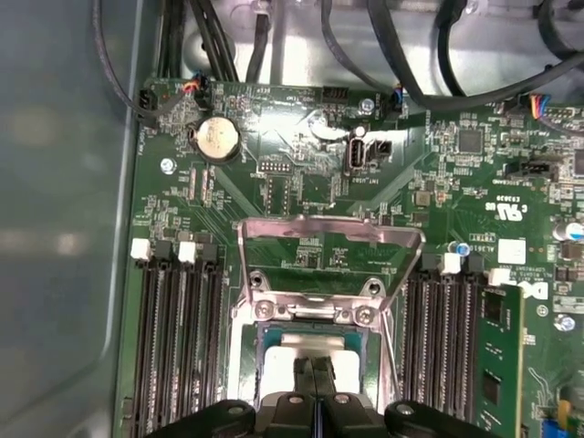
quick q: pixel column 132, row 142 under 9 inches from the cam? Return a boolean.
true
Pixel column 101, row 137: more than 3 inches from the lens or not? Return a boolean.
true
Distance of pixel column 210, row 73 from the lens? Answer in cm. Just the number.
19.5
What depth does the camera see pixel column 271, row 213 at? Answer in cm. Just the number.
17.5
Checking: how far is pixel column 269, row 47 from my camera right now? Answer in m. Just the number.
0.196
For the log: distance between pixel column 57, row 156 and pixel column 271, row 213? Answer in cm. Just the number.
9.0
